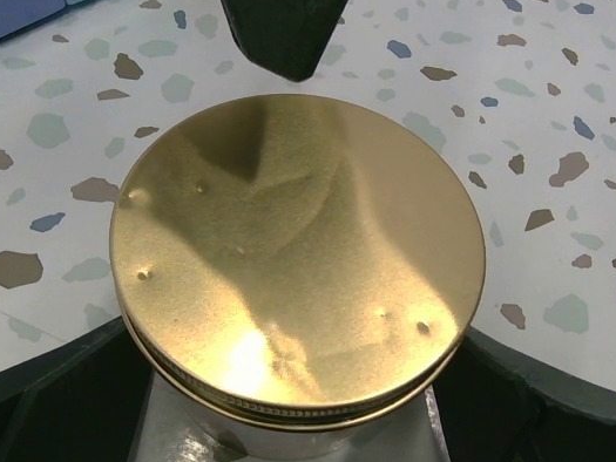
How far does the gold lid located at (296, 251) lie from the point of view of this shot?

Approx. 96 millimeters

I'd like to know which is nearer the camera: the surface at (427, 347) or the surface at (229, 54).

The surface at (427, 347)

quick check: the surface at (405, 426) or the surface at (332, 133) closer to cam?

The surface at (332, 133)

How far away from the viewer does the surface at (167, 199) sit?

Approx. 101 millimeters

